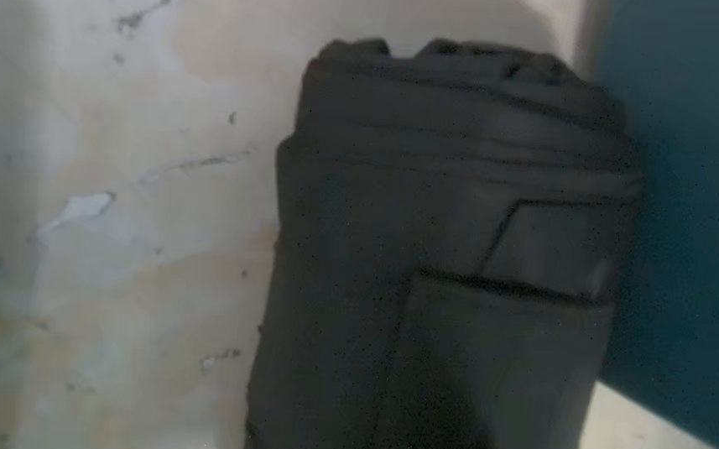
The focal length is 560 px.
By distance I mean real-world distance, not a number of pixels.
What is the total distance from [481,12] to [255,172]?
0.06 m

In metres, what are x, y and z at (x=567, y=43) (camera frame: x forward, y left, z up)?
(0.130, -0.050, 0.041)

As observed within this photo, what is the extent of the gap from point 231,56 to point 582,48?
8.3cm

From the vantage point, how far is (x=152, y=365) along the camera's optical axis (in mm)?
116

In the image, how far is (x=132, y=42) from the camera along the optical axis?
0.11 m

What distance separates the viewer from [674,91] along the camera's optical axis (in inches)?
4.15

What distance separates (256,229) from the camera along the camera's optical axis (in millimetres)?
117

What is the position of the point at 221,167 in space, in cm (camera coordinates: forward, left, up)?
(11.3, 2.7, 1.1)

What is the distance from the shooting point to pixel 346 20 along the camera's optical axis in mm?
115

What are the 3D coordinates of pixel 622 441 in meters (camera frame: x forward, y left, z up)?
(0.150, -0.071, -0.054)

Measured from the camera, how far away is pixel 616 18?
12.3cm

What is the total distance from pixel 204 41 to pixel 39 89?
30mm

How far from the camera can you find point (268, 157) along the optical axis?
0.12 metres

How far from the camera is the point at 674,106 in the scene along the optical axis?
4.13 inches

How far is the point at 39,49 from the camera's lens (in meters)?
0.10
